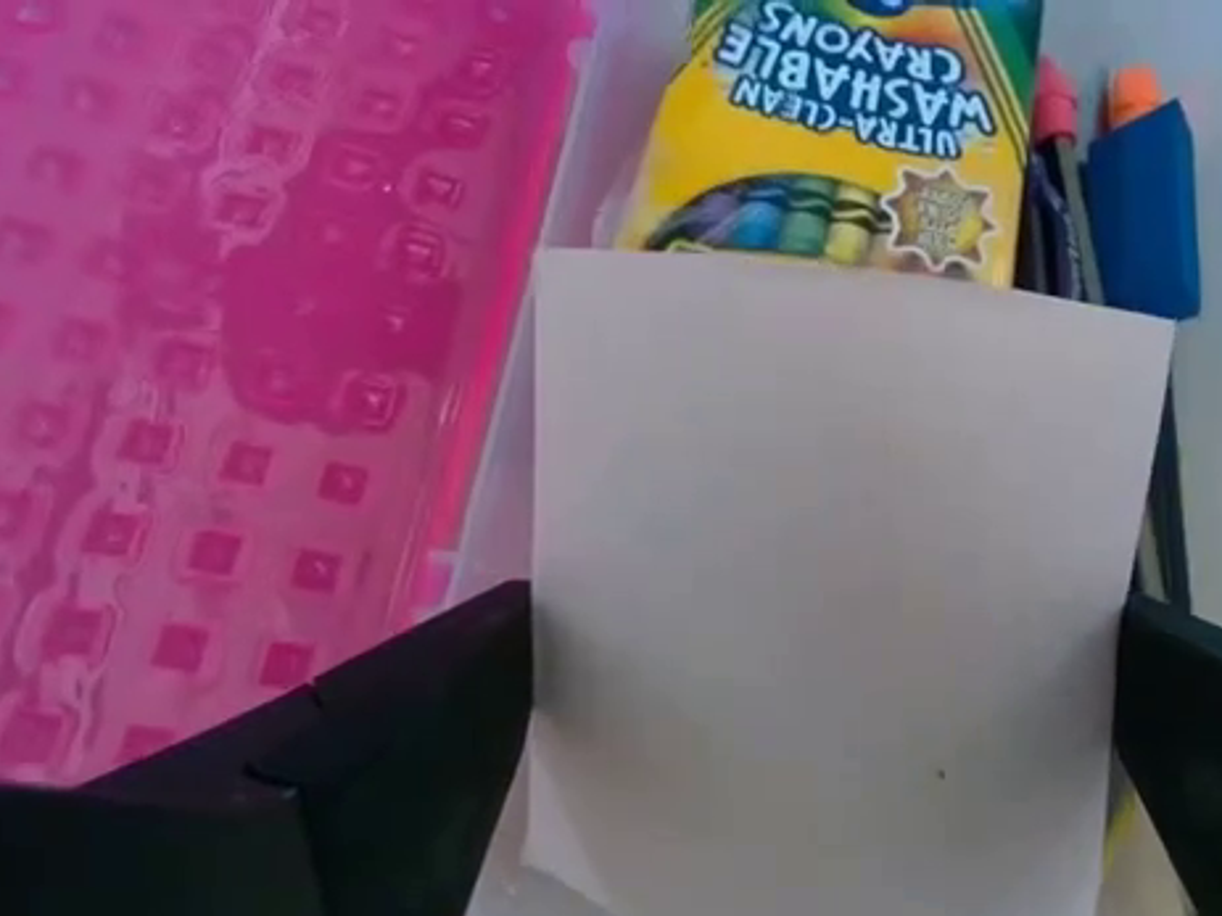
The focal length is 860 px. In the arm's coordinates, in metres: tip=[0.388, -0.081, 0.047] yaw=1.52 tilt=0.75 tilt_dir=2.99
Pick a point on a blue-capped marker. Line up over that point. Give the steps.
Blue-capped marker: at (1146, 196)
Where the gripper would land: (820, 633)
Error right in the image ≈ 0.076 m
Error up in the image ≈ 0.098 m
Image right, in the arm's axes = (cos(yaw), sin(yaw)) = (cos(1.52), sin(1.52)) = (0.051, 0.999)
Image up, in the arm's axes = (-sin(yaw), cos(yaw)) = (-0.999, 0.051)
Move = error right * image right + error up * image up = 0.076 * (0.051, 0.999) + 0.098 * (-0.999, 0.051) = (-0.094, 0.081) m
Target = tip + move = (0.388, -0.081) + (-0.094, 0.081) = (0.294, 0.000) m
Length of the move = sqrt((-0.094)^2 + 0.081^2) = 0.124 m
Lined up before moving (within 0.02 m)? 0.124 >= 0.02, so no
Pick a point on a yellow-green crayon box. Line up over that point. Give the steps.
Yellow-green crayon box: at (830, 133)
Where the gripper would land: (820, 633)
Error right in the image ≈ 0.007 m
Error up in the image ≈ 0.095 m
Image right, in the arm's axes = (cos(yaw), sin(yaw)) = (cos(1.52), sin(1.52)) = (0.051, 0.999)
Image up, in the arm's axes = (-sin(yaw), cos(yaw)) = (-0.999, 0.051)
Move = error right * image right + error up * image up = 0.007 * (0.051, 0.999) + 0.095 * (-0.999, 0.051) = (-0.095, 0.012) m
Target = tip + move = (0.388, -0.081) + (-0.095, 0.012) = (0.293, -0.069) m
Length of the move = sqrt((-0.095)^2 + 0.012^2) = 0.096 m
Lined up before moving (within 0.02 m)? 0.096 >= 0.02, so no
